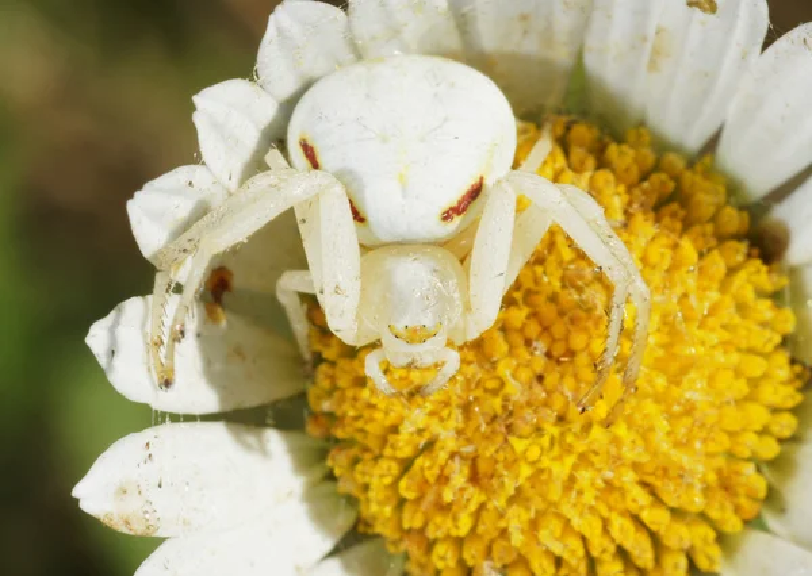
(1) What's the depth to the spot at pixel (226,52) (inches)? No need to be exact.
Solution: The depth is 2 in.
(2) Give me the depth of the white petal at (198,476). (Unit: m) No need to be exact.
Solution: That's 0.04 m.
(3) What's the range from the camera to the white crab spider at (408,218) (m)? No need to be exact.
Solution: 0.04 m from the camera.
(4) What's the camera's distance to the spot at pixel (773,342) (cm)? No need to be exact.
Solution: About 4 cm from the camera.
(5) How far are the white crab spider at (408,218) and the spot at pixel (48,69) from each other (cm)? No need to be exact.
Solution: My estimate is 2 cm.
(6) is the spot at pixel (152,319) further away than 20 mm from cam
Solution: yes
